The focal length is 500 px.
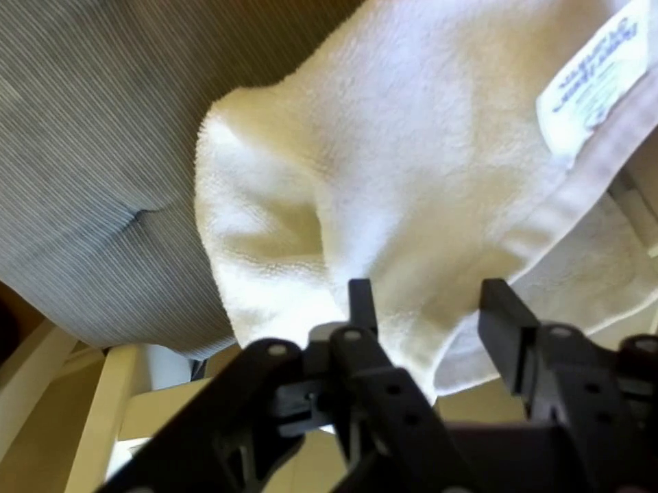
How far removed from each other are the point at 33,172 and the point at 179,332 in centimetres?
12.6

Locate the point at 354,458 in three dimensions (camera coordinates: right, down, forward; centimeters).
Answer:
(0.5, 4.5, 10.7)

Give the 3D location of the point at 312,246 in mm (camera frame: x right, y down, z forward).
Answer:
(-7, 0, 205)

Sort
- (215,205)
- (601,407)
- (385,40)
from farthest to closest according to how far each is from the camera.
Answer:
(215,205), (385,40), (601,407)

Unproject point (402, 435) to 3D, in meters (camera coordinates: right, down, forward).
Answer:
(0.012, 0.032, 0.084)

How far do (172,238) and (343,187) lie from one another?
0.141m

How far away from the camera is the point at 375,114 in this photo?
0.174 meters

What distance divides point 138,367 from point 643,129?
312mm

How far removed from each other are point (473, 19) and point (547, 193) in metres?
0.066

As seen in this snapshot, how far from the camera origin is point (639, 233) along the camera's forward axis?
0.191 m

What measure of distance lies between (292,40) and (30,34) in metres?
0.114

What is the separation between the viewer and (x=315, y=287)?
0.692 feet

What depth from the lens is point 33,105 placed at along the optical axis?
0.242m

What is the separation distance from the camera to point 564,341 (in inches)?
4.81

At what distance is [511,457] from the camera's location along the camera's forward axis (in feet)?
0.286

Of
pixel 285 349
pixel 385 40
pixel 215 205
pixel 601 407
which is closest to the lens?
pixel 601 407

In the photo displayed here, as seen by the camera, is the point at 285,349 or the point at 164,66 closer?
the point at 285,349

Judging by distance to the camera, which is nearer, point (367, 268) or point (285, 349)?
point (285, 349)

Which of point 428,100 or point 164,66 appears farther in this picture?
point 164,66

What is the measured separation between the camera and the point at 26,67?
23.1cm

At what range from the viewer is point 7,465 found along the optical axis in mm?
609

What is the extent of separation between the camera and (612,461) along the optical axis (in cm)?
7.5

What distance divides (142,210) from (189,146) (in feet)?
0.179
